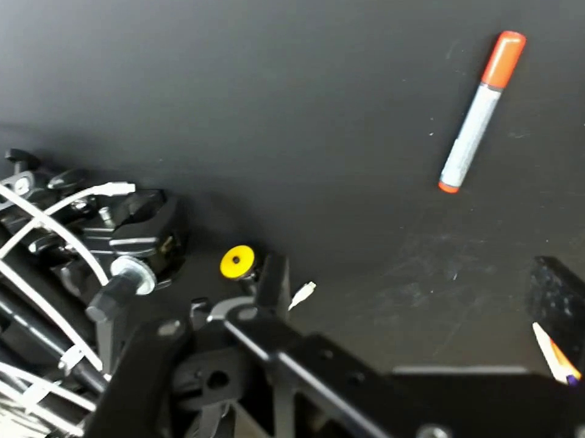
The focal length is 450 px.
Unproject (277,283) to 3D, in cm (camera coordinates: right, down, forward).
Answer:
(-0.4, 1.9, 13.4)

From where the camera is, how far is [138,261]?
36.7 cm

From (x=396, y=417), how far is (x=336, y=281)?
39.5cm

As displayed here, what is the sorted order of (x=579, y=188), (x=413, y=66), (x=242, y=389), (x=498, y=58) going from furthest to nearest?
1. (x=579, y=188)
2. (x=413, y=66)
3. (x=498, y=58)
4. (x=242, y=389)

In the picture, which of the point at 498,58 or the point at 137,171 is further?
the point at 137,171

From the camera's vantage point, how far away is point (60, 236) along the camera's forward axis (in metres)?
0.369

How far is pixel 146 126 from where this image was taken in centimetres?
39.7

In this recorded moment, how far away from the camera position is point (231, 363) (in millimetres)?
115

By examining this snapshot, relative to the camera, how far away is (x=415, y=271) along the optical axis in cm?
44.1

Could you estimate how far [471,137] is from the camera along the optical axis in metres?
0.342

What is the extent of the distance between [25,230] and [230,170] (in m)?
0.169

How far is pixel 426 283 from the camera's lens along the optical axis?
449 millimetres

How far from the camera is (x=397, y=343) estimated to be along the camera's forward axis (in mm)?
504

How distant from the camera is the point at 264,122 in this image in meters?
0.378

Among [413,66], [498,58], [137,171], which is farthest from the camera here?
[137,171]

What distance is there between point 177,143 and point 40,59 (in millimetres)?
121

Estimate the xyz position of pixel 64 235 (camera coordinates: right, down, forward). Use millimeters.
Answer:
(-178, 13, 367)

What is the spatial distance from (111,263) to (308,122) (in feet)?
0.661

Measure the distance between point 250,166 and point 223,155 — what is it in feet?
0.083

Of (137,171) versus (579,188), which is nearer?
(579,188)

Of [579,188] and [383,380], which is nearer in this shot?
[383,380]

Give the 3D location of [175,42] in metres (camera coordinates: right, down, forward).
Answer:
(-0.089, -0.136, 0.353)

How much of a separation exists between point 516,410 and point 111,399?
0.077 meters
